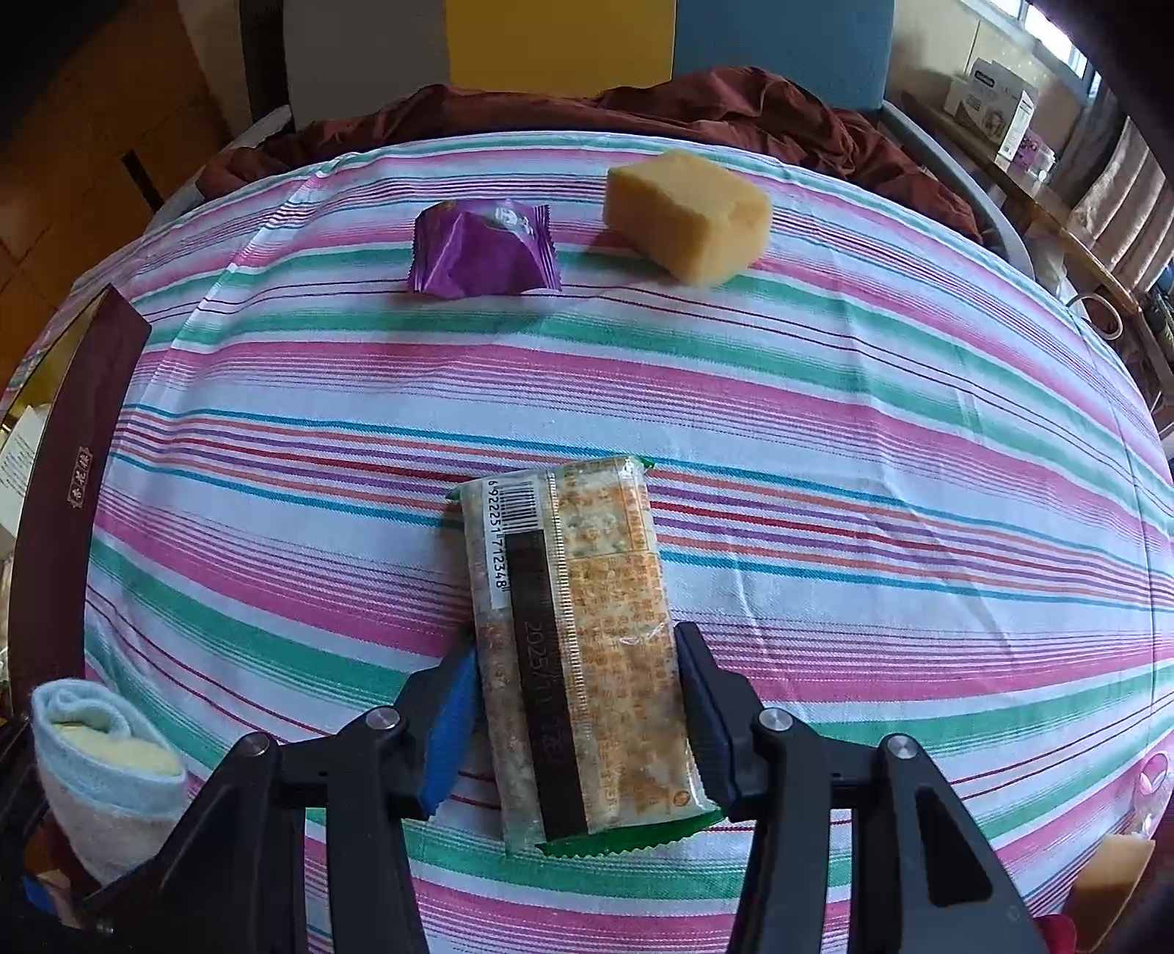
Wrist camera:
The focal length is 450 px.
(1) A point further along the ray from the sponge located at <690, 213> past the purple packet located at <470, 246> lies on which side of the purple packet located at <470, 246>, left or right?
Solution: left
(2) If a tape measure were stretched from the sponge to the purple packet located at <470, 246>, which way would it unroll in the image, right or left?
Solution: left
